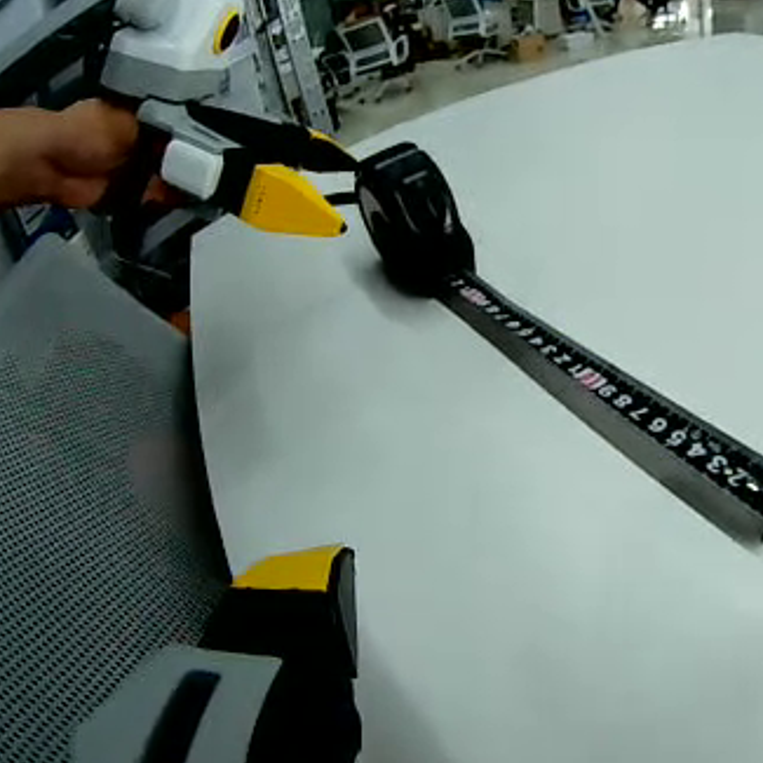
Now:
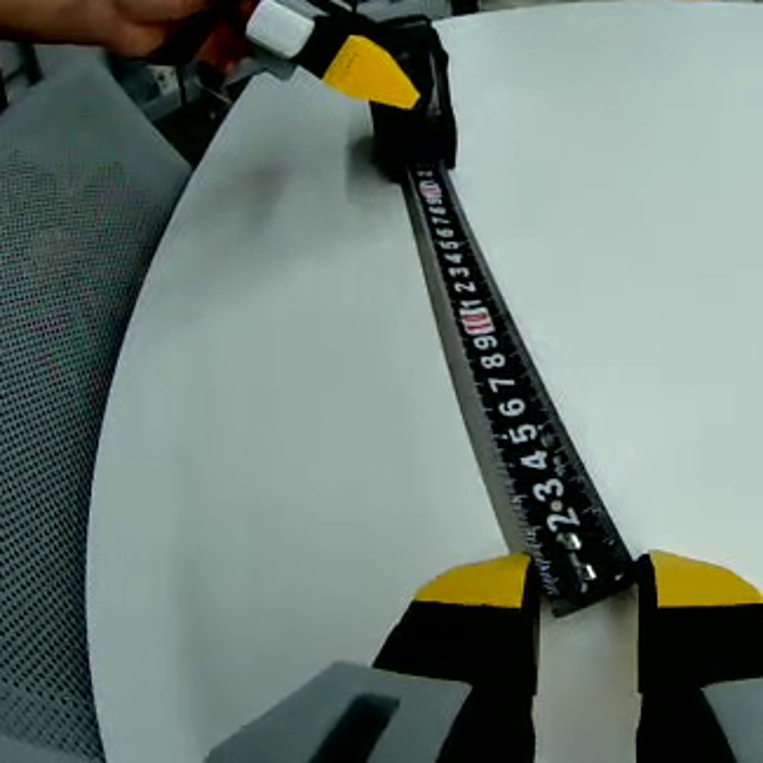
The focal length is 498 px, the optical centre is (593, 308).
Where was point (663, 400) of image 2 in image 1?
[740, 384]
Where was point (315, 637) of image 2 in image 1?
[594, 660]
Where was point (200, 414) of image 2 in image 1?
[361, 545]
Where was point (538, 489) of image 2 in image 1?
[710, 466]
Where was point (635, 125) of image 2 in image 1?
[595, 196]
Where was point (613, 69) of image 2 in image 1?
[546, 151]
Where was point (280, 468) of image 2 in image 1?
[479, 552]
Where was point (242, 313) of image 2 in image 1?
[348, 447]
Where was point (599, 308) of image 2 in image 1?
[660, 341]
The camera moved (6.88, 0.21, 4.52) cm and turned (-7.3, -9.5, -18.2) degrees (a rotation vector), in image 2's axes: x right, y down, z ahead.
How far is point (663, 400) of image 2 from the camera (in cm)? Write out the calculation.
Same point in image 1: (740, 384)
Lens distortion: small
With the camera's turn undone = (740, 384) rotated by (7.3, 9.5, 18.2) degrees = (807, 381)
Parallax in x = 807 - 663 = 144 px
Pixels from centre = 807 - 593 = 214 px
Depth = (focal length * move right - pixels from centre * move ahead) / parallax = (498 * 6.88 - 214 * 4.52) / 144 = (3426.24 - 967.28) / 144 = 2458.96 / 144 = 17.1 cm
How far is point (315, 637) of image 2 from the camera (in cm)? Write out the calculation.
Same point in image 1: (594, 660)
Lens distortion: too large to triangulate
Depth: about 10.2 cm
